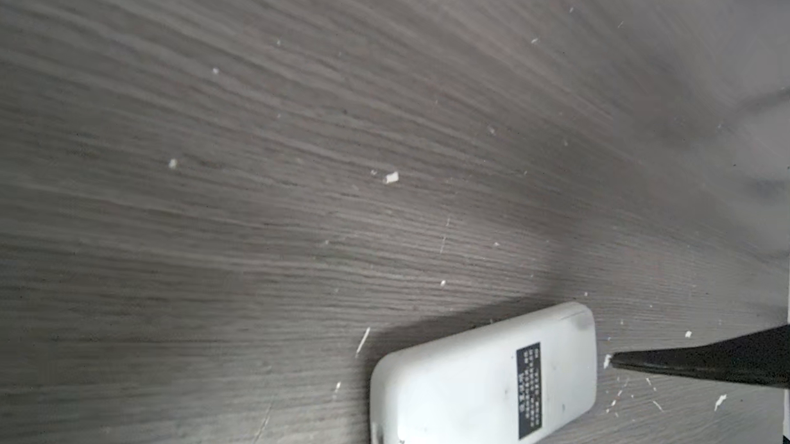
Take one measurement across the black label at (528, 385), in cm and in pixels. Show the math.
Physical size ≈ 3.7 cm
Opposite edges: (528, 347), (530, 433)
Apparent size = √((530 − 528)² + (433 − 347)²) = 86 px
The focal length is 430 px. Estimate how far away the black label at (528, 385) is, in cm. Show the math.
Distance from the camera = focal length × physical size ÷ apparent size = 430 × 3.7 ÷ 86 = 18.5 cm
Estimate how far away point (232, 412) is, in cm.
12.7
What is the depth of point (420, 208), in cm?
17.2
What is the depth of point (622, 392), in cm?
28.5
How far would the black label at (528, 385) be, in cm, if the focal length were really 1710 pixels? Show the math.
Distance from the camera = focal length × physical size ÷ apparent size = 1710 × 3.7 ÷ 86 = 73.6 cm
